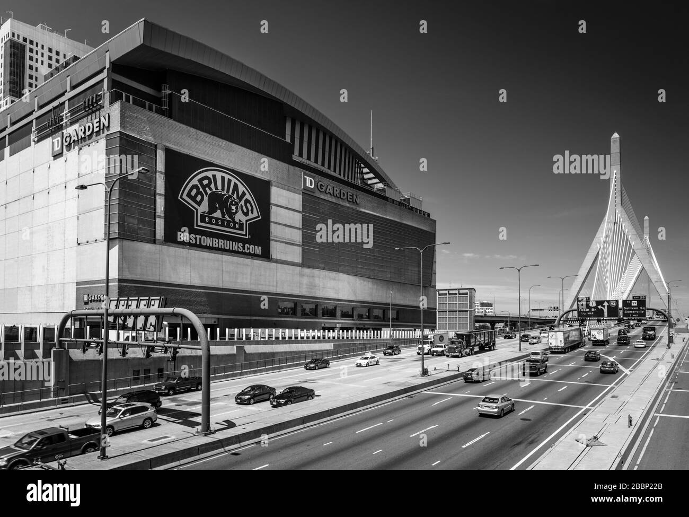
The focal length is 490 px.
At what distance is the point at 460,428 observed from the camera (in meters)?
26.7

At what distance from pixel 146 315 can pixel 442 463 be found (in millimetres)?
21174

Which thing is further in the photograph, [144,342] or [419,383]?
[419,383]

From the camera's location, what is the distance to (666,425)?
90.1ft

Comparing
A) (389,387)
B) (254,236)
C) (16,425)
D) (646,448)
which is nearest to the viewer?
(646,448)

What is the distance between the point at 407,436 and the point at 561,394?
18.1 meters

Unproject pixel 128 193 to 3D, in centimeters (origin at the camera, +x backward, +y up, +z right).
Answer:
(-5641, 752, -2492)

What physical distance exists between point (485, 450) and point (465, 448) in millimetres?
895

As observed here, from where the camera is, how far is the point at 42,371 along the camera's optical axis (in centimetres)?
3628

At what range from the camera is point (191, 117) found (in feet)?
215

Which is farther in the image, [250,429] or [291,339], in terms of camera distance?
[291,339]

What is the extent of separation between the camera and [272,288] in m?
75.8

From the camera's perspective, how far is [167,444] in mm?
23266

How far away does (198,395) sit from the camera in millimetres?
38906

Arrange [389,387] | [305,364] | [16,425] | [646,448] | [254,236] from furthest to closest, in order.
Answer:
[254,236] > [305,364] > [389,387] > [16,425] > [646,448]

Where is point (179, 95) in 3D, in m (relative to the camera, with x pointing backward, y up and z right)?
(-65.81, 21.97, -22.15)

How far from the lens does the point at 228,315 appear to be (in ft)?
223

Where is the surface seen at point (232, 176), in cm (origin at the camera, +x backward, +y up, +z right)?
(-6944, 1167, -1592)

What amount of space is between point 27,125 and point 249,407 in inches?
2625

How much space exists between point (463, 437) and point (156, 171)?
49515 mm

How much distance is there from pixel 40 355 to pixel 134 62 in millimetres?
41383

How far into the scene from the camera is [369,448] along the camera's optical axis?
22672mm
